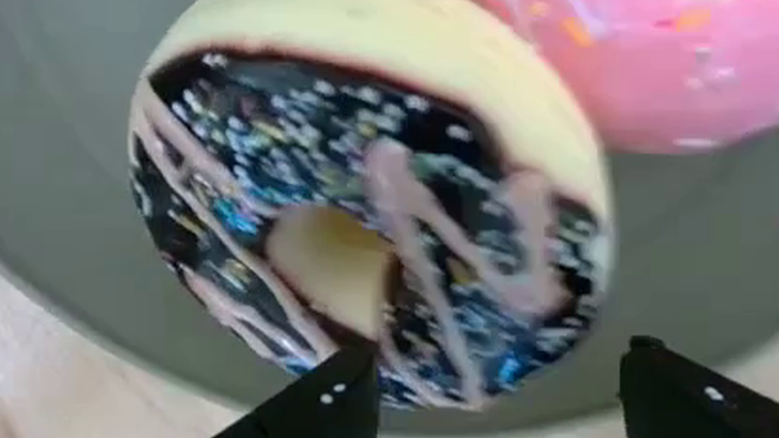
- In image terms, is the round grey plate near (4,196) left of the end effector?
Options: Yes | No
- Yes
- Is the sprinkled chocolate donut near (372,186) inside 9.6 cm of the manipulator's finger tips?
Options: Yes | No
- Yes
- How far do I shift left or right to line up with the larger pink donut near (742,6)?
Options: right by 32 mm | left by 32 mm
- right by 32 mm
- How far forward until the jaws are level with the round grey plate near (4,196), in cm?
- 1.7 cm
